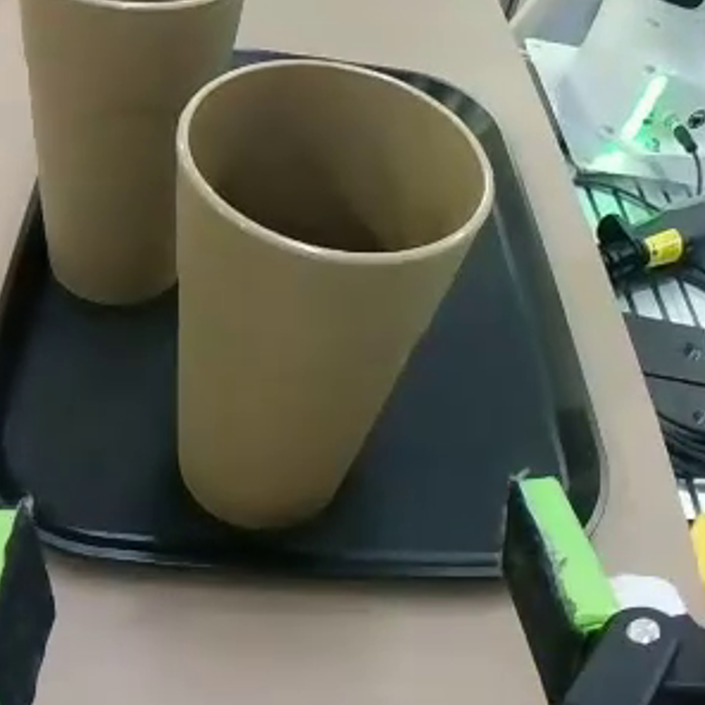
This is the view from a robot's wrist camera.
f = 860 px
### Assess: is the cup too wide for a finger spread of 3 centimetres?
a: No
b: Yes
b

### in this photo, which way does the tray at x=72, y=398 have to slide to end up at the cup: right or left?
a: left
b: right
b

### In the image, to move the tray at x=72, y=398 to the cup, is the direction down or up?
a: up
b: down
a

